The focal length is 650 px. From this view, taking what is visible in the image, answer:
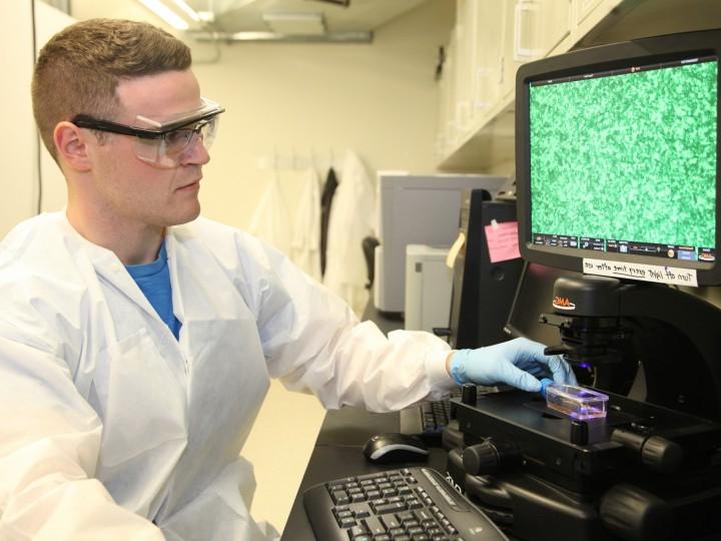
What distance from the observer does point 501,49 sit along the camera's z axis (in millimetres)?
1816

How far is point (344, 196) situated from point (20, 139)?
1.96 meters

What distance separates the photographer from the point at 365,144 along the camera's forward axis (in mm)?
4234

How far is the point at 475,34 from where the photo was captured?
2408mm

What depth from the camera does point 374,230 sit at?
404cm

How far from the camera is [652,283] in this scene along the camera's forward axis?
799 mm

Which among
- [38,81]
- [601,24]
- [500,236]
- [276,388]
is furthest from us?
[276,388]

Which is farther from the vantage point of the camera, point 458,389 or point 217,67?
point 217,67

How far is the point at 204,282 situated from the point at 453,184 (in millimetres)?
1296

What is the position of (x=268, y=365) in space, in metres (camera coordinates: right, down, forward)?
(-0.20, 0.20, 1.39)

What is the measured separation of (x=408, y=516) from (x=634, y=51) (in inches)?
23.9

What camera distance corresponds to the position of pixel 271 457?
2.91 metres

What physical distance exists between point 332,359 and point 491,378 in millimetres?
380

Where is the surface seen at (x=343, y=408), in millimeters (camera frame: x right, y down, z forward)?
(-35, 289, 1368)

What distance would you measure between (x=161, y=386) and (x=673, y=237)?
2.55 ft

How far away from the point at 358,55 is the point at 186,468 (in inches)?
138

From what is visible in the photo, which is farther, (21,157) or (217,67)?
(217,67)

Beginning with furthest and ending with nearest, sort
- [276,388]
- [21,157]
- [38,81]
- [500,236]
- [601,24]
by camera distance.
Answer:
1. [276,388]
2. [21,157]
3. [500,236]
4. [38,81]
5. [601,24]

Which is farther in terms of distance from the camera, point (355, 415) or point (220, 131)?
point (220, 131)

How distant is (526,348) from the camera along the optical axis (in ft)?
3.53

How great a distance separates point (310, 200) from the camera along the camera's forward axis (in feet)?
13.6

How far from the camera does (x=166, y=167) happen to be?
1.14 meters

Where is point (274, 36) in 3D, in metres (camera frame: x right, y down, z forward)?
(-0.54, -1.48, 4.13)
